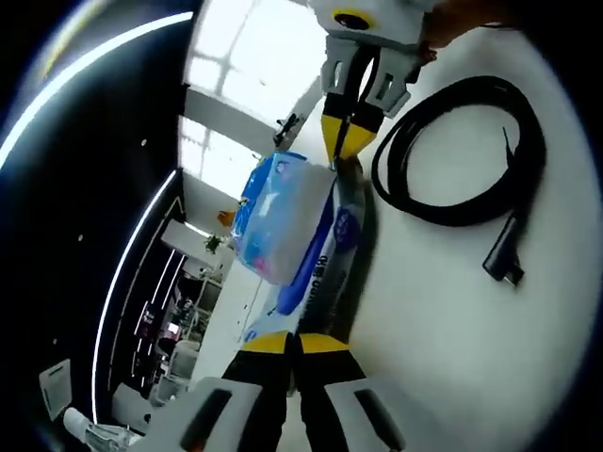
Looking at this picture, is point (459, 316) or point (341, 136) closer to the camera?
point (459, 316)

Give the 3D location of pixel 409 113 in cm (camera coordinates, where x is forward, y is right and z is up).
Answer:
(12.5, 9.6, 10.8)

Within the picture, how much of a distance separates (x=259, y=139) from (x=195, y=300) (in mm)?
2536

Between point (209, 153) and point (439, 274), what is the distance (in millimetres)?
4297

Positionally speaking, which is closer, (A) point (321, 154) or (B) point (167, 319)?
(A) point (321, 154)

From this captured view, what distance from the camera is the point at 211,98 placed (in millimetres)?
2237

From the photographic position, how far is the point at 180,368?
1.885 meters

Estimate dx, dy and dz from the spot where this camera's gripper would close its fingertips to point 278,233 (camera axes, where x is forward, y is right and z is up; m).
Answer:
(0.022, -0.011, 0.055)

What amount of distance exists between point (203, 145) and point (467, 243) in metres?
4.221

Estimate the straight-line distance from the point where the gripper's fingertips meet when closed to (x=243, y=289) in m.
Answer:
0.326

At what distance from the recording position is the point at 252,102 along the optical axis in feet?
7.417

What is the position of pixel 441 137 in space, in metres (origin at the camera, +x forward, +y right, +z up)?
(0.103, 0.105, 0.075)

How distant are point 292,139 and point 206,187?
3.368 m

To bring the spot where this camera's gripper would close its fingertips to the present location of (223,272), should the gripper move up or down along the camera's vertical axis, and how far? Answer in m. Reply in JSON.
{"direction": "down", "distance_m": 0.467}

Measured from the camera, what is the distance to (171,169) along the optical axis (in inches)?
156.59

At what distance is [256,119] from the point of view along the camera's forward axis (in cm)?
246.7

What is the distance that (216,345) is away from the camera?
44.7 centimetres

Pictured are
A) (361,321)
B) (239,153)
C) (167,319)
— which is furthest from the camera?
(239,153)

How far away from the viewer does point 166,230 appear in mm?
5042

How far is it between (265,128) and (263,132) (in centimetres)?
8.9

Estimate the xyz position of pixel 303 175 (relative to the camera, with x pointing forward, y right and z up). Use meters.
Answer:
(0.143, 0.005, 0.047)

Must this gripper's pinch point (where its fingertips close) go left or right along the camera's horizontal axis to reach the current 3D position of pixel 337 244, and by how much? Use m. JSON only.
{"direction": "right", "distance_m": 0.028}

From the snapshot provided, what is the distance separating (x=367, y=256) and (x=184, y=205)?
684.9cm

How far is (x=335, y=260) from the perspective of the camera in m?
0.123

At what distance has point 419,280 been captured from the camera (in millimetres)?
86

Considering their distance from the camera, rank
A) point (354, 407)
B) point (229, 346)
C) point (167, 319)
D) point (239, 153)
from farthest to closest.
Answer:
point (239, 153) > point (167, 319) > point (229, 346) > point (354, 407)

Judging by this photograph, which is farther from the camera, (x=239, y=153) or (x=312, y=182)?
(x=239, y=153)
